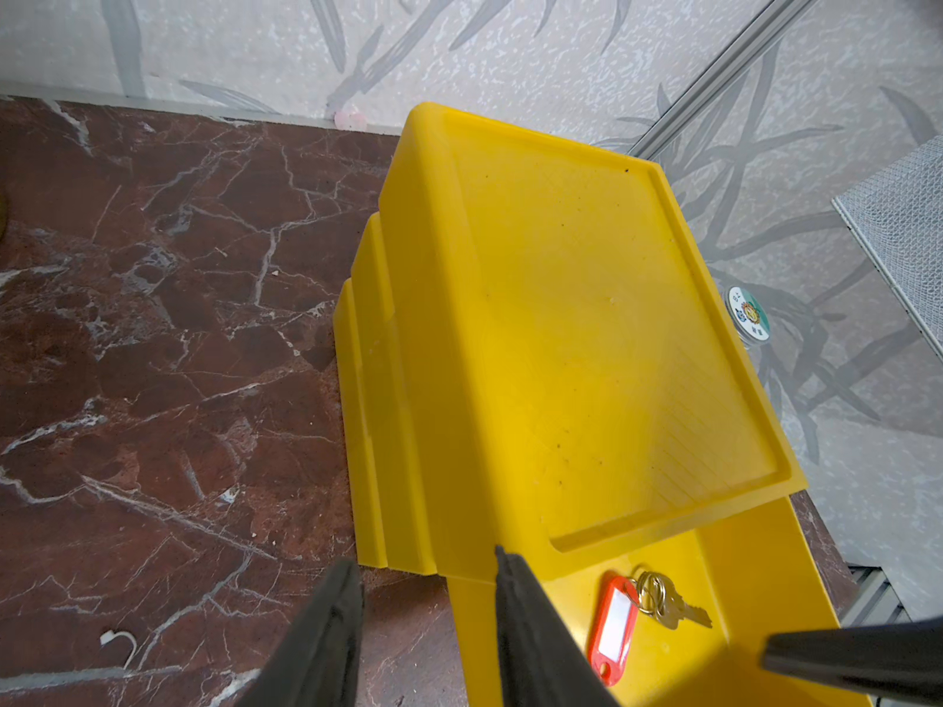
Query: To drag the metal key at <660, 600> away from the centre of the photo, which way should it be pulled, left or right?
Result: Right
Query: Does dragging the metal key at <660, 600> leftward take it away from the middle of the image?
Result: No
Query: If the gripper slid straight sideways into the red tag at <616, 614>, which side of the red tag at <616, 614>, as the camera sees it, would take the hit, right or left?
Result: Left
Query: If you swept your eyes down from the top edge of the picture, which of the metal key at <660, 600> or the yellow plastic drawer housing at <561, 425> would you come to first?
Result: The yellow plastic drawer housing
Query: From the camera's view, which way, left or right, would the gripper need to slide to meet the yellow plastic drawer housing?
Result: Right
